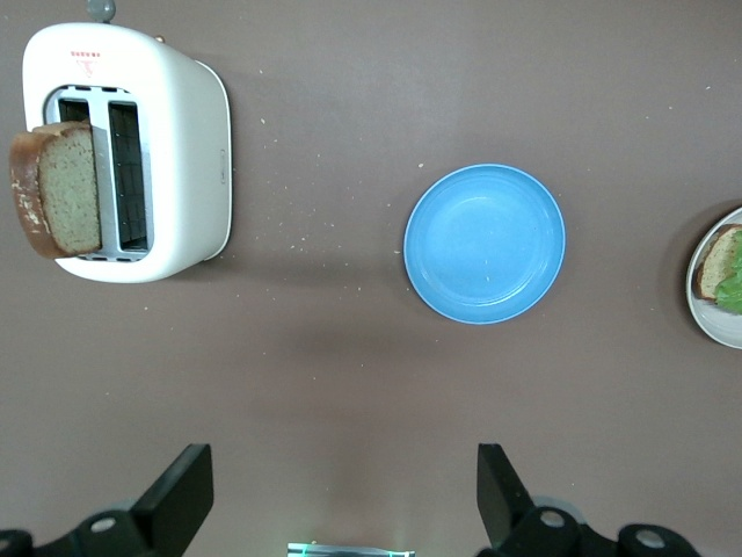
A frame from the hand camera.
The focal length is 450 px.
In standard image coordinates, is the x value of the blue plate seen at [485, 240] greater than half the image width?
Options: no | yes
yes
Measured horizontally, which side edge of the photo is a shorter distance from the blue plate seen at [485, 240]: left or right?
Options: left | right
right
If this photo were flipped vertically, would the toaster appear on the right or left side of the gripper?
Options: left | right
left
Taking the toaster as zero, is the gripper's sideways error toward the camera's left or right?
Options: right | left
right
